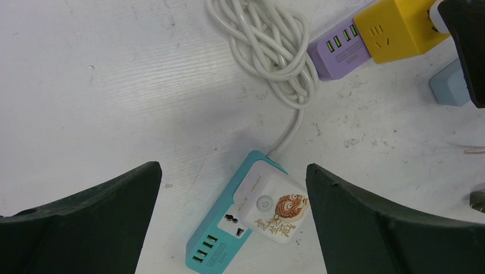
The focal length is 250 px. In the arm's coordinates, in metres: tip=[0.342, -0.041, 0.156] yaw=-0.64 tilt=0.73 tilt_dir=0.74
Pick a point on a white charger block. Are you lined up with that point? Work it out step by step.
White charger block: at (271, 202)
Where the gripper would land if lowered straight down: (217, 132)
Gap right in the picture ≈ 0.043 m
Gap up in the picture ≈ -0.051 m
Picture right, in the arm's axes = (cos(yaw), sin(yaw)) = (cos(-0.64), sin(-0.64)) = (0.802, -0.597)
Picture up, in the arm's axes = (-sin(yaw), cos(yaw)) = (0.597, 0.802)
Move = gap right × picture right + gap up × picture up = 0.043 × (0.802, -0.597) + (-0.051) × (0.597, 0.802) = (0.004, -0.067) m
Target = tip + move = (0.342, -0.041) + (0.004, -0.067) = (0.346, -0.108) m
Length of the move = √(0.004² + (-0.067)²) = 0.067 m
Lined up (within 0.02 m)? 0.067 ≥ 0.02, so no
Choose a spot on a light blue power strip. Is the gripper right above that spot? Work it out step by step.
Light blue power strip: at (213, 248)
Where the gripper would land if lowered straight down: (217, 132)
Gap right in the picture ≈ -0.009 m
Gap up in the picture ≈ -0.132 m
Picture right, in the arm's axes = (cos(yaw), sin(yaw)) = (cos(-0.64), sin(-0.64)) = (0.802, -0.597)
Picture up, in the arm's axes = (-sin(yaw), cos(yaw)) = (0.597, 0.802)
Move = gap right × picture right + gap up × picture up = -0.009 × (0.802, -0.597) + (-0.132) × (0.597, 0.802) = (-0.086, -0.100) m
Target = tip + move = (0.342, -0.041) + (-0.086, -0.100) = (0.256, -0.141) m
Length of the move = √((-0.086)² + (-0.100)²) = 0.132 m
Lined up (within 0.02 m)? 0.132 ≥ 0.02, so no
